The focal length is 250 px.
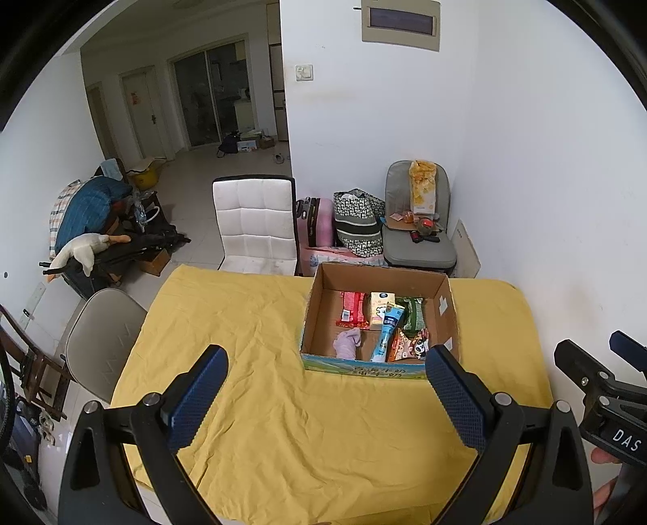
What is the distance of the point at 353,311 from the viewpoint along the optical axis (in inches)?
23.73

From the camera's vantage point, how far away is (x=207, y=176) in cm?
293.1

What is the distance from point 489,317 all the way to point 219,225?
3.810 ft

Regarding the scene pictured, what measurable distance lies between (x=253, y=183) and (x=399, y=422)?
99.1cm

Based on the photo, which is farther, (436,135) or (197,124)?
(197,124)

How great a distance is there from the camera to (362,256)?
1297 mm

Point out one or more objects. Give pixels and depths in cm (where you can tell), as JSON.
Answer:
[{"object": "yellow cloth", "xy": [251, 331], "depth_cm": 60.1}, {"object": "white chair", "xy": [255, 222], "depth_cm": 107.8}, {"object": "blue tube", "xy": [386, 335], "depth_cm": 53.8}, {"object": "red packet", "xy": [351, 309], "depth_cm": 60.7}, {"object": "beige chair", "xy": [101, 339]}, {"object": "open cardboard box", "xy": [445, 307], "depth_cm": 55.9}]

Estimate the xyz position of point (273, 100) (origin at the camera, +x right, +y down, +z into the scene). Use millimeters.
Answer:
(-835, -2802, 3209)

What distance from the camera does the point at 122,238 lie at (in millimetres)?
1405

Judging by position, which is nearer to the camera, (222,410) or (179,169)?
(222,410)

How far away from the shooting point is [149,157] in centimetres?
291.5

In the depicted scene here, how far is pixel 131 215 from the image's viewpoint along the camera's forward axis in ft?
5.53

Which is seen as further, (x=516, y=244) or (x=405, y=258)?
(x=405, y=258)

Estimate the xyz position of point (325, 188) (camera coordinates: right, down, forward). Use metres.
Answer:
(0.002, -0.524, 1.454)

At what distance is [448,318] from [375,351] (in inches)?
7.50

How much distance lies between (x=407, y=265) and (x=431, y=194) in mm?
419

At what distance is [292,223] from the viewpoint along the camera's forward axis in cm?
105.0

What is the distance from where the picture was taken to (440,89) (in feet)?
2.93
